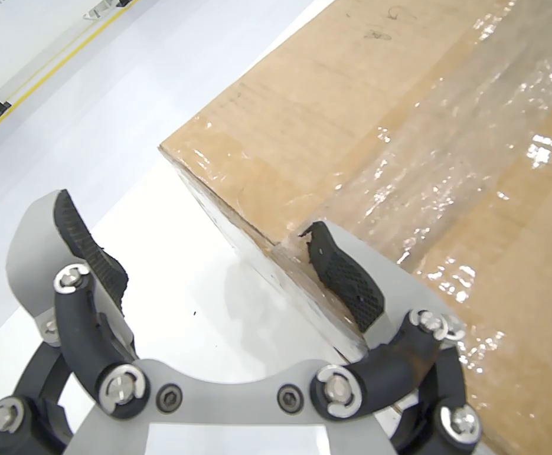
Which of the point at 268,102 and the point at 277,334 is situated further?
the point at 277,334

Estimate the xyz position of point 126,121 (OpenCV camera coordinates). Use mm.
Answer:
(-820, -582, 1417)

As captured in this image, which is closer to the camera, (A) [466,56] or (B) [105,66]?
(A) [466,56]

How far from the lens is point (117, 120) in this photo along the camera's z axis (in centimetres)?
144.4

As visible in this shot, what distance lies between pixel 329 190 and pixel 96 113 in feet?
6.196

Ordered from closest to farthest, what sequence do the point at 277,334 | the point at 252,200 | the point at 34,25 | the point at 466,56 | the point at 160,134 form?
the point at 252,200, the point at 466,56, the point at 277,334, the point at 160,134, the point at 34,25

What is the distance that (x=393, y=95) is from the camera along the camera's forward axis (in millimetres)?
158

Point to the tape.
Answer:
(514, 78)

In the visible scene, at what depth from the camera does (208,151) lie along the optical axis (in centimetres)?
15.1

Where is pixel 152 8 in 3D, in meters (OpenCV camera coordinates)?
(-0.980, -1.779, 1.990)

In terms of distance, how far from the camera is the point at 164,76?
1.543 m

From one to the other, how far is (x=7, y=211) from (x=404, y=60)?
1884mm

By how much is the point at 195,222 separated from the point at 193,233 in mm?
13

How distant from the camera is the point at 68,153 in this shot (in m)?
1.398

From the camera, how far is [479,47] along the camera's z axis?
0.545ft

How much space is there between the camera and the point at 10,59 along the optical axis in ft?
5.563

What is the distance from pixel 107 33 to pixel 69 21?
0.325 m

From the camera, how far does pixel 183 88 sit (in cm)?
145.1
